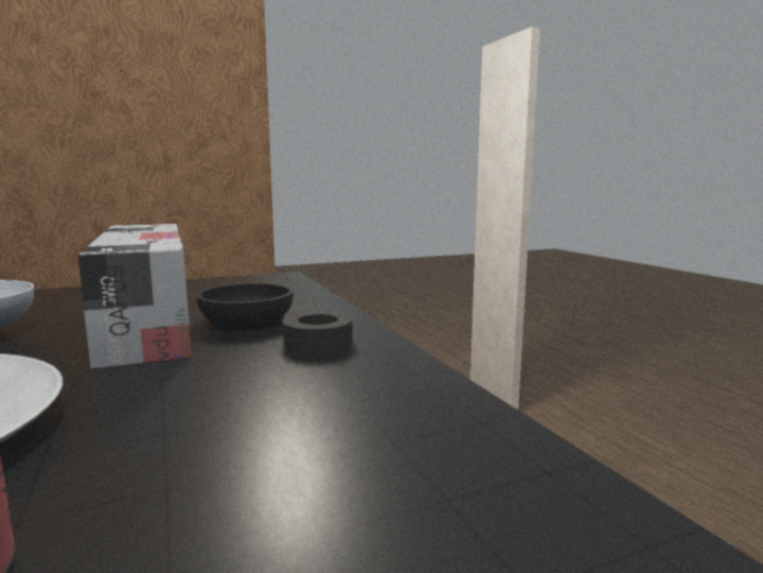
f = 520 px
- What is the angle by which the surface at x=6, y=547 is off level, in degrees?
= 90
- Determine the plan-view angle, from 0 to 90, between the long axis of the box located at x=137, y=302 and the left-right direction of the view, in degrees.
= 68
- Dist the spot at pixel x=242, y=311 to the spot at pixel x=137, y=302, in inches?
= 3.7
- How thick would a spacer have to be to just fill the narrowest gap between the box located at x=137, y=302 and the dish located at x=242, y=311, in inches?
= 0.4
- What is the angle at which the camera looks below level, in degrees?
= 12
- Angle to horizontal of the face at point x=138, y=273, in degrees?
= 90
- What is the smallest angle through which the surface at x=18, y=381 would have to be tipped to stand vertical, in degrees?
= 67
